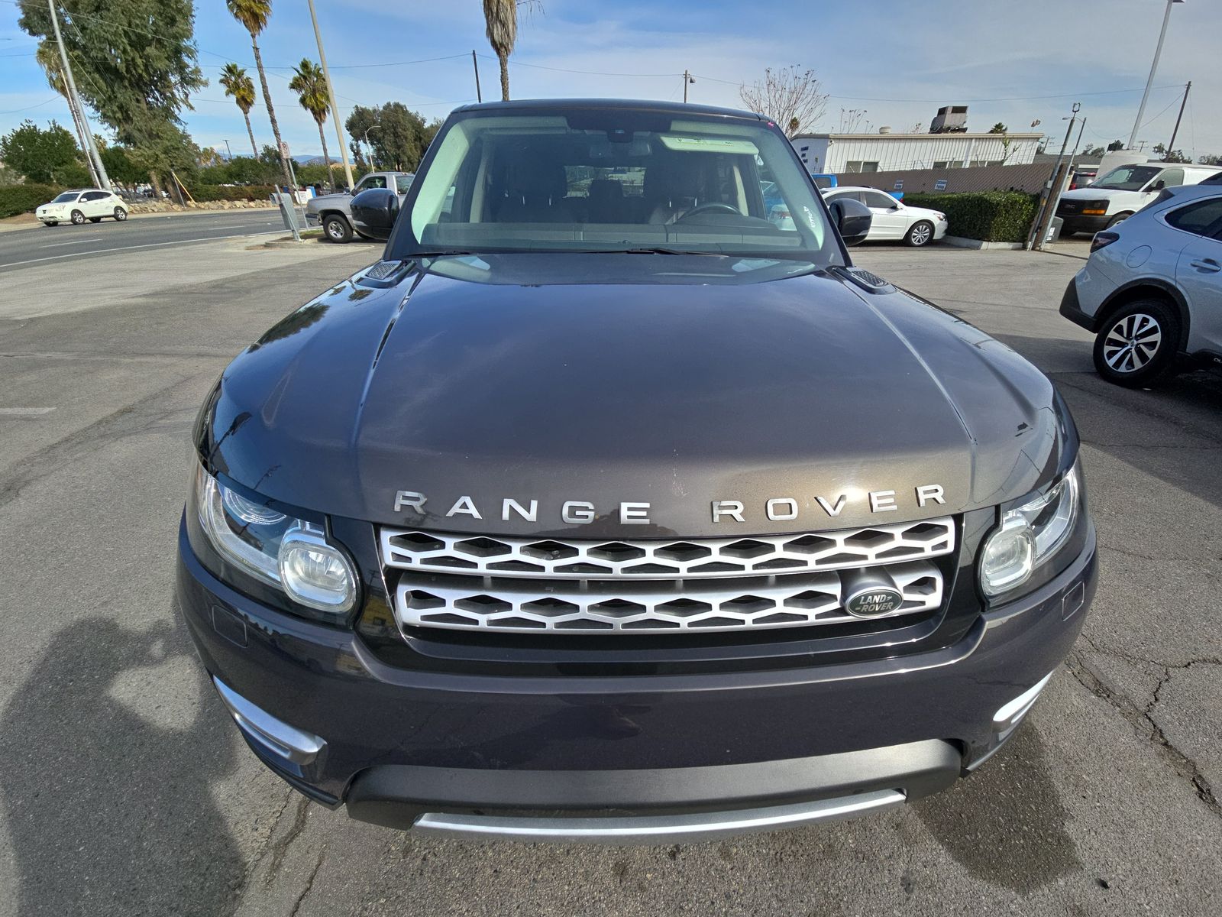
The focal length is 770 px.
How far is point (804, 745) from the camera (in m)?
1.54
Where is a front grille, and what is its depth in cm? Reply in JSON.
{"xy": [657, 578], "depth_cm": 141.5}
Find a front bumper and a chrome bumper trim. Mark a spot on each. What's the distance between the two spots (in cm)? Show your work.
Front bumper: at (625, 729), depth: about 147.3 cm
Chrome bumper trim: at (659, 823), depth: about 156.5 cm
Offset across the image: about 23.5 cm
Depth offset = 156.5 - 147.3 = 9.2 cm
Distance = sqrt(offset across the image^2 + depth offset^2) = sqrt(23.5^2 + 9.2^2) = 25.2 cm
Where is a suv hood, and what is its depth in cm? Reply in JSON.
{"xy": [631, 403], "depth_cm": 155.2}
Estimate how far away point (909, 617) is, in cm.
154.1
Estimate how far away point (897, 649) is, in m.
1.53
